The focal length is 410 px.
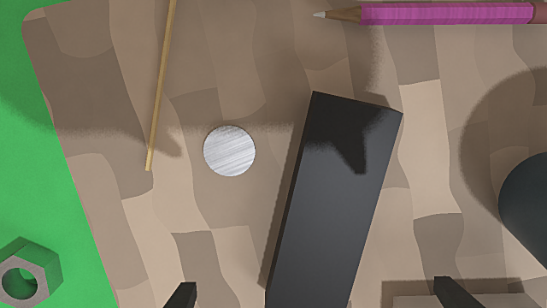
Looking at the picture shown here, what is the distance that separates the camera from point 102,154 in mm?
192

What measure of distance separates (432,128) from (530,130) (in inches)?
1.78

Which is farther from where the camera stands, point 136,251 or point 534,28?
point 136,251

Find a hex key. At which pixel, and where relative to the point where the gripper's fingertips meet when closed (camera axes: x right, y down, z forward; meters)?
(160, 84), offset (-0.062, -0.069, 0.063)

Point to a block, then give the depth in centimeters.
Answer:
(331, 202), 17.8 centimeters

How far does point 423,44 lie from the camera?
18.1 centimetres

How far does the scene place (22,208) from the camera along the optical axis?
0.650 feet

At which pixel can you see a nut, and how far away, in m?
(23, 288), 0.202 m

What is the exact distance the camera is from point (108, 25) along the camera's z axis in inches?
7.03

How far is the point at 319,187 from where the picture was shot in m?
0.176

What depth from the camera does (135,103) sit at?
18.6 centimetres

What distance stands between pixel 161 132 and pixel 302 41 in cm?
7.6

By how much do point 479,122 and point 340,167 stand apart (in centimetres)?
7.0

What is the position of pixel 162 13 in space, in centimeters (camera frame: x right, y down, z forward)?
(-4.8, -6.0, 17.7)

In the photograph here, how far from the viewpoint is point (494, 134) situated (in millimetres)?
190

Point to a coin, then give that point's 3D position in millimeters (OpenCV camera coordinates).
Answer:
(229,151), at (-20, -1, 189)

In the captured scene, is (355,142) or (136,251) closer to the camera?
(355,142)

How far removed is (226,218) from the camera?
7.85 inches

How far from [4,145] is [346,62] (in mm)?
161

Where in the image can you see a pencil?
[441, 14]

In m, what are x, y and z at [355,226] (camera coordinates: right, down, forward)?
(0.036, 0.032, 0.181)
